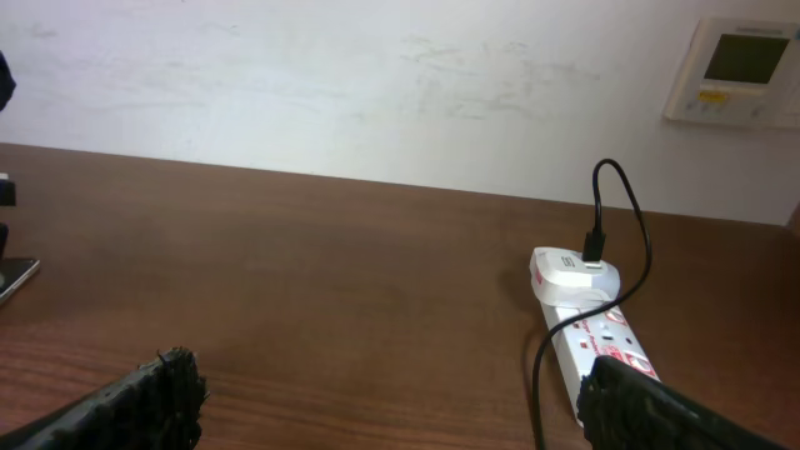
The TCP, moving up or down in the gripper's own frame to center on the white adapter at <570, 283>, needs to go 12 centimeters down.
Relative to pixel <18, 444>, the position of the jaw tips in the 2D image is higher.
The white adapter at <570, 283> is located 29 centimeters from the end effector's fingertips.
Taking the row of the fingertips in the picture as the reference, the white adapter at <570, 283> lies above it.
